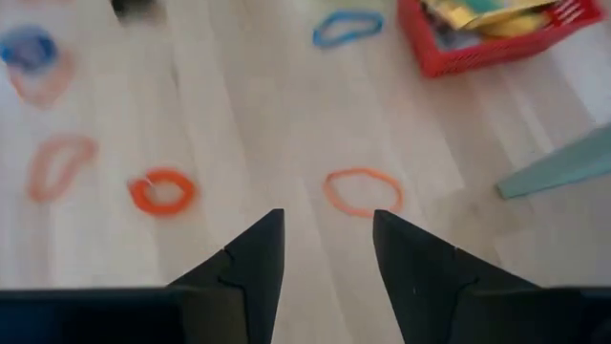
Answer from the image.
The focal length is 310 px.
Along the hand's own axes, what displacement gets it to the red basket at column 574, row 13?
right 234 millimeters, up 90 millimeters, forward 216 millimeters

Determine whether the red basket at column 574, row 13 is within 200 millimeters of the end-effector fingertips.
nope

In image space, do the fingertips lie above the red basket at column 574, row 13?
nope

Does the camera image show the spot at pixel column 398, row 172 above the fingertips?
yep

